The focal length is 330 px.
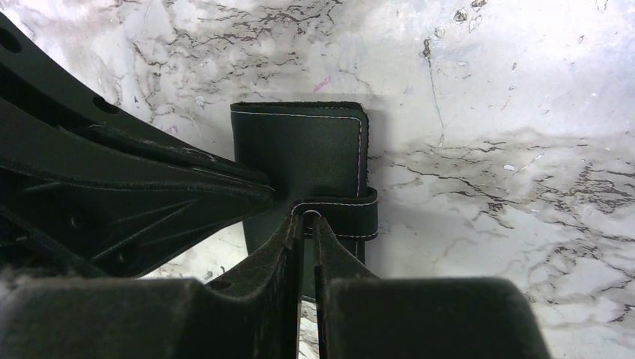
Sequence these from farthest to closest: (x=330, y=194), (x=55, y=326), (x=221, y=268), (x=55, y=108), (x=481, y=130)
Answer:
(x=221, y=268)
(x=330, y=194)
(x=481, y=130)
(x=55, y=108)
(x=55, y=326)

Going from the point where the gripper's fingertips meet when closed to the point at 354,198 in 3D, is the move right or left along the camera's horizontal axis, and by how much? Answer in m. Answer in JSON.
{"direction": "right", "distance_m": 0.021}

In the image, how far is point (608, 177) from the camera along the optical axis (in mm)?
117

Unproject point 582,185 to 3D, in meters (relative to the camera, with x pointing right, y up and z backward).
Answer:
(0.100, -0.001, -0.122)

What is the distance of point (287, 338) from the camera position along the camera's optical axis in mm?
95

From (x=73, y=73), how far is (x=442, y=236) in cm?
28.5

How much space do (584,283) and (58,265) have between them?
0.210 m

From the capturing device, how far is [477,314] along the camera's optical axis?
0.031 m

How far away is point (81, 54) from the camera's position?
23.4 centimetres

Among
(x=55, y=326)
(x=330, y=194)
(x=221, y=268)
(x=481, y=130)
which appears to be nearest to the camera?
(x=55, y=326)

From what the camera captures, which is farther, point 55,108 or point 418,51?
point 418,51

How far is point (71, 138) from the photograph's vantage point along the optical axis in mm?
108

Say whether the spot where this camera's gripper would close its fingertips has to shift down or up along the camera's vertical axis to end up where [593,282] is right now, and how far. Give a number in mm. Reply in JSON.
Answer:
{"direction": "down", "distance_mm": 22}

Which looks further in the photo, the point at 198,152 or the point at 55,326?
the point at 198,152

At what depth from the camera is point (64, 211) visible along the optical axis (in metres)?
0.119

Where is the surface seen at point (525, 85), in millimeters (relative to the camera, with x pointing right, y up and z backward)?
(77, 36, -120)

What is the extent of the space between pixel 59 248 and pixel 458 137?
0.161 meters

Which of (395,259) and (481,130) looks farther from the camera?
(395,259)

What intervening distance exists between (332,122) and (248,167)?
48 mm

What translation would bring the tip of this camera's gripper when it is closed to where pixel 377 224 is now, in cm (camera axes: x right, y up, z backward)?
(3.3, -0.1, -0.6)

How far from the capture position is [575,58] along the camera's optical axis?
0.111 m

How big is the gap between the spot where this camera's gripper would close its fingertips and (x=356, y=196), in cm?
2.5

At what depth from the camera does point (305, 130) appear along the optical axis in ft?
0.496

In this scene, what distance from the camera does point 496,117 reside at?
12.8 centimetres

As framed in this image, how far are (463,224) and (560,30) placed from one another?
82 millimetres

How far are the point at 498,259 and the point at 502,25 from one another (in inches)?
3.82

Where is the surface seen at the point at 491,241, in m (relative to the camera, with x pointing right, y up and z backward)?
(0.077, -0.027, -0.143)
